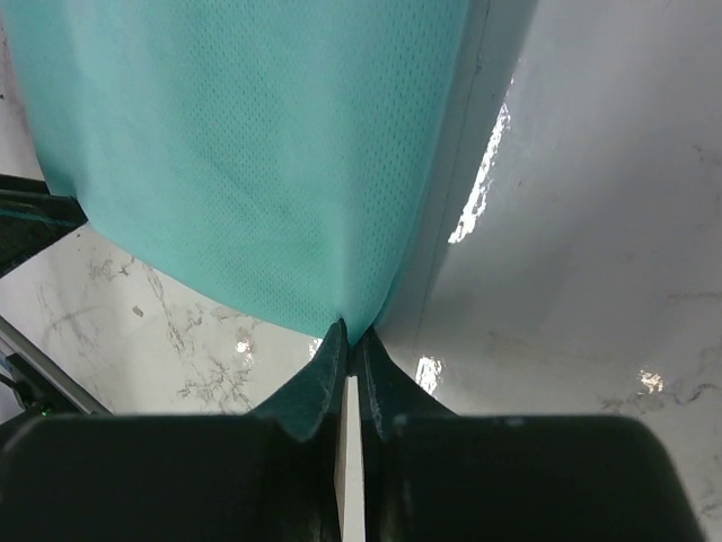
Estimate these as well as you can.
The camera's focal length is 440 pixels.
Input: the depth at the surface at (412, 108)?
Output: 10.8 centimetres
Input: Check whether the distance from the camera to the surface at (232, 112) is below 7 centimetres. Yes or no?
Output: no
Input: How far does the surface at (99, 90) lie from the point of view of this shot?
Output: 17.6 centimetres
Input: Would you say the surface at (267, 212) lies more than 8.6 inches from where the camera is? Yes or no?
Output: no
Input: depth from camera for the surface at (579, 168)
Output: 9.6 centimetres
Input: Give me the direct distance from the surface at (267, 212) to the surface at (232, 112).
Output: 3.3 centimetres
